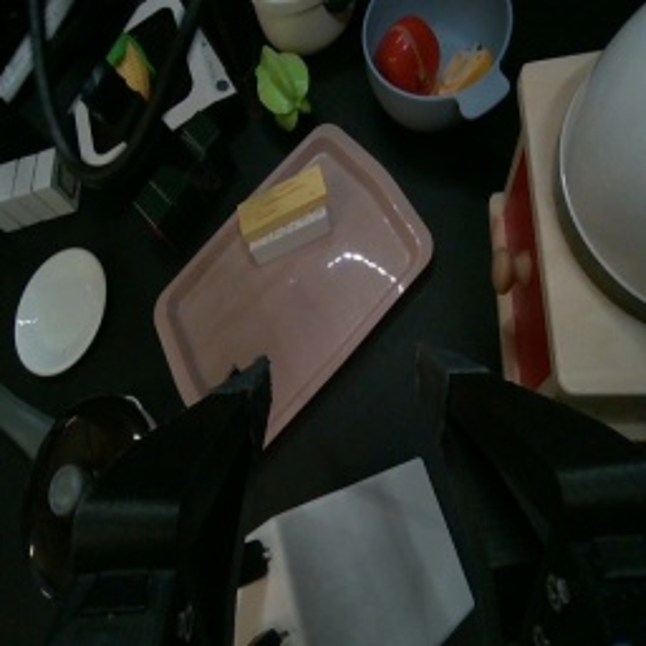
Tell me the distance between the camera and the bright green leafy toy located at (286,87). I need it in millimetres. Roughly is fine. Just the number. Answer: 356
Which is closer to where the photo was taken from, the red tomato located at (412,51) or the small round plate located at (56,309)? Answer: red tomato
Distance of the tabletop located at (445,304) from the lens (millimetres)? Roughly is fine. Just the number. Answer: 307
